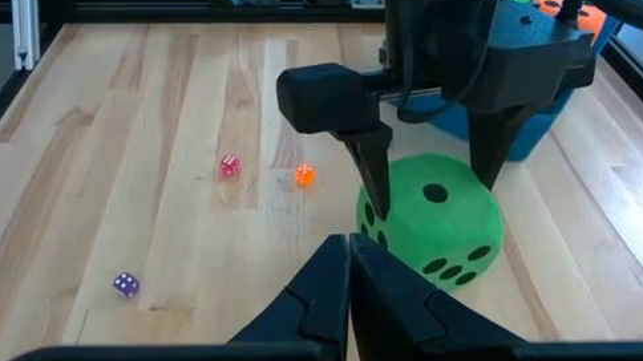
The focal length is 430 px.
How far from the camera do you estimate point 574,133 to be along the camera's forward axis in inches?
18.44

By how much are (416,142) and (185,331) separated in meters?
0.28

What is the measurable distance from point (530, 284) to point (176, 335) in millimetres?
272

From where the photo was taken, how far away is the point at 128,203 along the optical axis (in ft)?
1.24

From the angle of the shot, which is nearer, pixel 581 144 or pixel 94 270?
pixel 94 270

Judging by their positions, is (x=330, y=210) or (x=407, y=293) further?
(x=330, y=210)

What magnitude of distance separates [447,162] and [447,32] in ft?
0.36

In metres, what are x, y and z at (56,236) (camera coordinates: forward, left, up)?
(0.351, 0.219, -0.047)

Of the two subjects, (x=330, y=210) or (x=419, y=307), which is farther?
(x=330, y=210)

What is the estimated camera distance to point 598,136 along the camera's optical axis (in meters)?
0.47

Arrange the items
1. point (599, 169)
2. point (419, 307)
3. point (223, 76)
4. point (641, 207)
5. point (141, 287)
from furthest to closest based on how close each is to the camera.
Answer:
point (223, 76), point (599, 169), point (641, 207), point (141, 287), point (419, 307)

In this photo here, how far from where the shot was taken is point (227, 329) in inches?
12.02

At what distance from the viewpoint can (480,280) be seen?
0.34 metres

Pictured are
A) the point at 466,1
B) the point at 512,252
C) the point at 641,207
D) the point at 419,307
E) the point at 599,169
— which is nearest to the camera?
the point at 419,307

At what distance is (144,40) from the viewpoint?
563mm

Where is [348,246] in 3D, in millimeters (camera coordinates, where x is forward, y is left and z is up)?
(98, -6, -15)

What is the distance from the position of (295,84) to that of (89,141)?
0.988ft

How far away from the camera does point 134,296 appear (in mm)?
319

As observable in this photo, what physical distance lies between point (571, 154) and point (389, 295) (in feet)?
1.47

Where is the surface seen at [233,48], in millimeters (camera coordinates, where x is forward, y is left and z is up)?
(557, 114, 170)

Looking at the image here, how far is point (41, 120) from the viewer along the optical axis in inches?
17.62

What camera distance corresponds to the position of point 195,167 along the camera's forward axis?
41.2cm

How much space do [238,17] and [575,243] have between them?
0.49 metres
